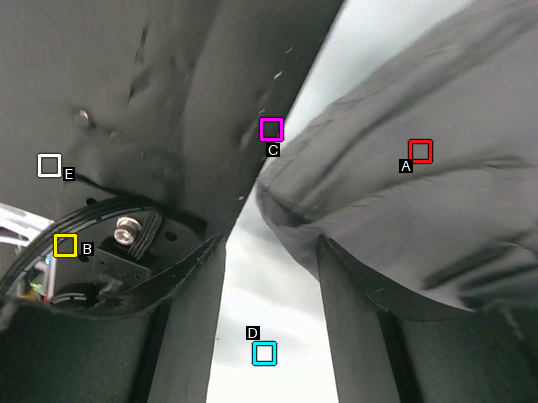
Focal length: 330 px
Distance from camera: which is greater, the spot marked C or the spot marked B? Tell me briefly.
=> I think the spot marked B.
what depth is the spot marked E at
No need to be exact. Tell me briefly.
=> It's 17 cm away.
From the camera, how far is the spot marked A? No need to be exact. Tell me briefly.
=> Maybe 14 cm.
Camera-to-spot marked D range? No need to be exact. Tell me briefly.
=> Looks like 25 cm.
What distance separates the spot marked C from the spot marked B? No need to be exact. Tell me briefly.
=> Roughly 14 cm.
